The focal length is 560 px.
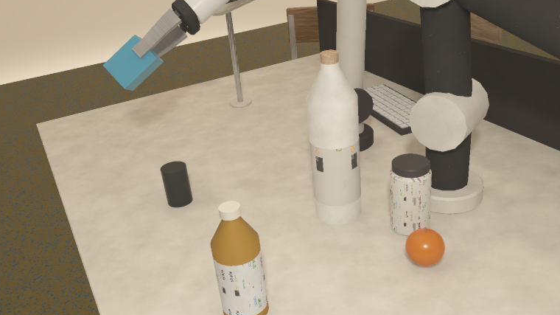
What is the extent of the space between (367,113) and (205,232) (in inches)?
17.97

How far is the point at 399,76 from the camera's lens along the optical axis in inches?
63.85

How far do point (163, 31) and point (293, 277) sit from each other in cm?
51.4

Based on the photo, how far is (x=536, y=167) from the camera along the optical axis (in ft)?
3.714

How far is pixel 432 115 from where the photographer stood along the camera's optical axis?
0.952 meters

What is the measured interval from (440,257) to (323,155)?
25.7cm

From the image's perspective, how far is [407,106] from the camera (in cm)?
143.7

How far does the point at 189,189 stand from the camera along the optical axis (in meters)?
1.137

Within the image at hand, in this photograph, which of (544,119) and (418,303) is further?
(544,119)

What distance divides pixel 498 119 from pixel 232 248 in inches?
33.04

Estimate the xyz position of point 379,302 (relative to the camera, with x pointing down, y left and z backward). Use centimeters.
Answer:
(21.7, -14.9, -82.8)

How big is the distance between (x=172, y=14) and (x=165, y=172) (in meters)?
0.302

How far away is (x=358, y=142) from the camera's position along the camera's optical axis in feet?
3.207

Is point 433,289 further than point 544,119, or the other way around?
point 544,119

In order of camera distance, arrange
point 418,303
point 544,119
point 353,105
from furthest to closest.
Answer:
point 544,119 → point 353,105 → point 418,303

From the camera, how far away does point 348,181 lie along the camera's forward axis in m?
0.984

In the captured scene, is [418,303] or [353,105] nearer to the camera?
[418,303]

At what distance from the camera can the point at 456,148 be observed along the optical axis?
0.982 m

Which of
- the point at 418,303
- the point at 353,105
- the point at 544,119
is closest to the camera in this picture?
the point at 418,303

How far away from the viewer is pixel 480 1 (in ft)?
2.758

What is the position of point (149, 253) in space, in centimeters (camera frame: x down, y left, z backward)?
(17.2, 23.5, -100.0)

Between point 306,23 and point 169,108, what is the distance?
1.279m

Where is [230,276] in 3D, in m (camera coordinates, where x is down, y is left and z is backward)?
(0.165, 0.069, -0.773)
